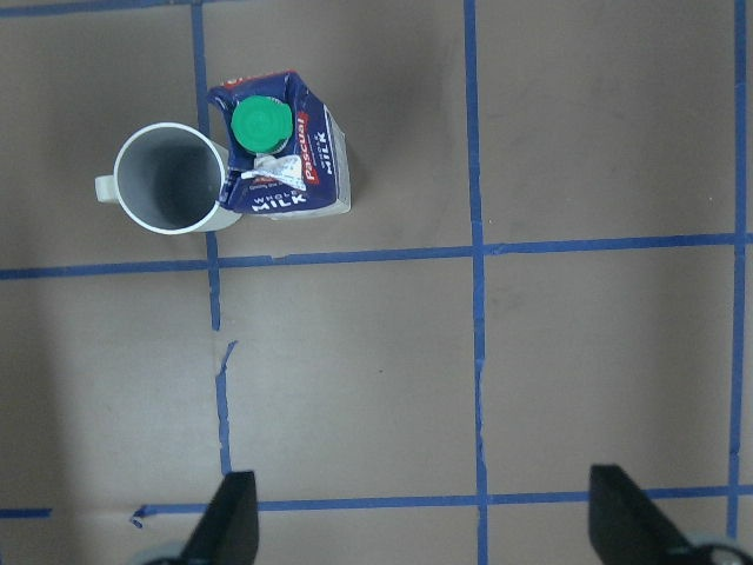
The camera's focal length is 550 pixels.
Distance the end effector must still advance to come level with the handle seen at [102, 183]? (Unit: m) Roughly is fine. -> 0.26 m
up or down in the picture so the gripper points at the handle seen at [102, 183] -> up
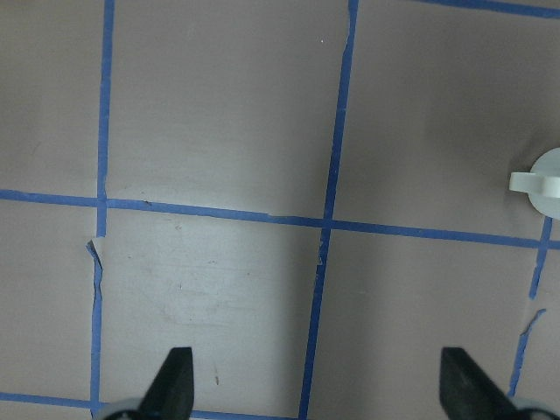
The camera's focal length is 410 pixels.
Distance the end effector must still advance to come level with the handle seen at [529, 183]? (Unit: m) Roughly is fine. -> 0.23 m
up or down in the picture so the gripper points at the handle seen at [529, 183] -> up
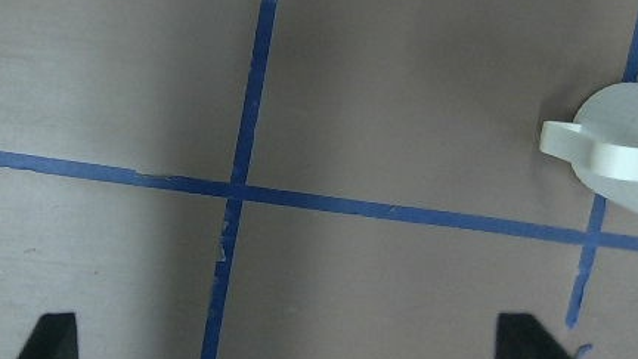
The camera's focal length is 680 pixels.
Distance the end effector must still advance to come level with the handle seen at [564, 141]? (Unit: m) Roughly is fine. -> 0.24 m
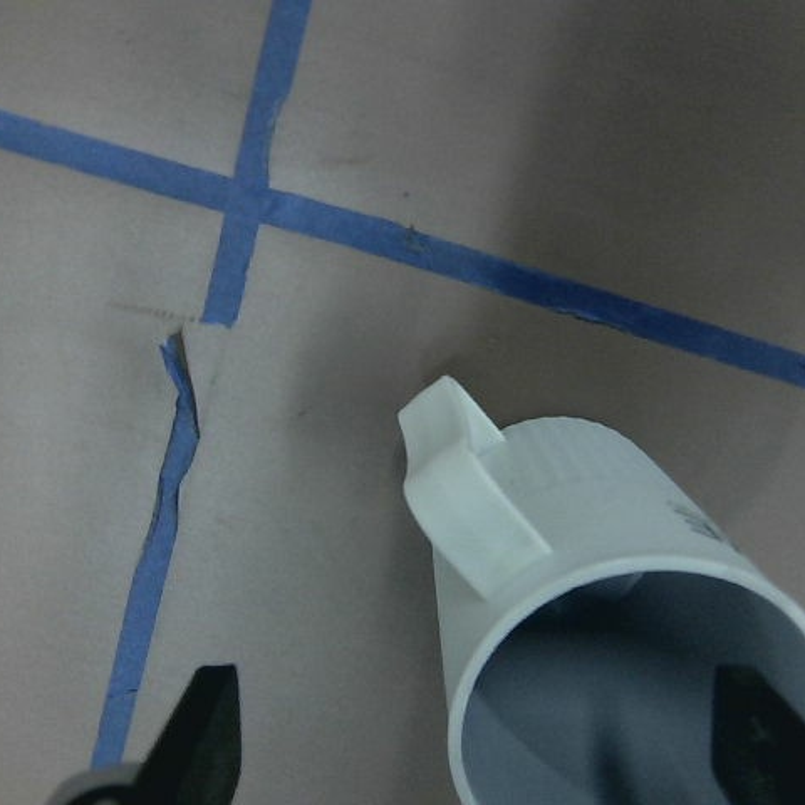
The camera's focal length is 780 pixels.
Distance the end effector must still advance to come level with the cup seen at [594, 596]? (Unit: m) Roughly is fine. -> 0.09 m
